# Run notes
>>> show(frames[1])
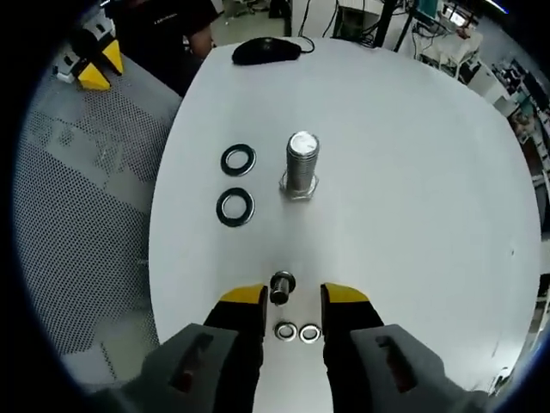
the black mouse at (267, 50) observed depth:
201 millimeters.
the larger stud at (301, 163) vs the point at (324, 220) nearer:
The larger stud at (301, 163).
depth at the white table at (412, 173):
164 millimeters.
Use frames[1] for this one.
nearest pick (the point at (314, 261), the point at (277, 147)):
The point at (314, 261).
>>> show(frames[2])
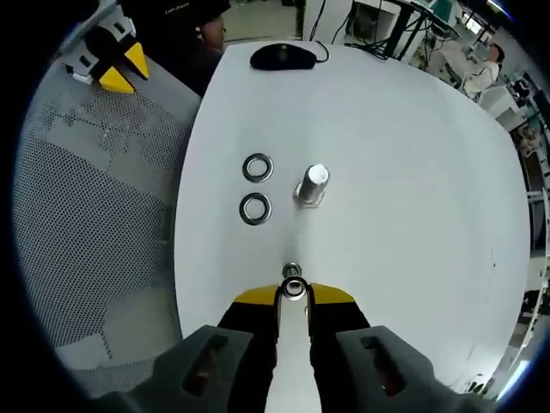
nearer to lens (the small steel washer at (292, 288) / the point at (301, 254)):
The small steel washer at (292, 288).
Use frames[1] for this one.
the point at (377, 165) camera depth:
166 millimeters.
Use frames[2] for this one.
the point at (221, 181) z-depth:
202 millimeters.
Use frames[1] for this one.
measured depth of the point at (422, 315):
121 millimeters.
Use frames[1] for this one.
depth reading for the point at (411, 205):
154 millimeters.
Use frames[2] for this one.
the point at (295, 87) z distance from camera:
233 millimeters.
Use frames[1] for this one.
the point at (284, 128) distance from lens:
180 millimeters.
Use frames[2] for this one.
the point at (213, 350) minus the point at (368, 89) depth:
-192 millimeters.
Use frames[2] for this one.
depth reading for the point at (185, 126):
230 millimeters.
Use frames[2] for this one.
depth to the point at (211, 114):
224 millimeters.
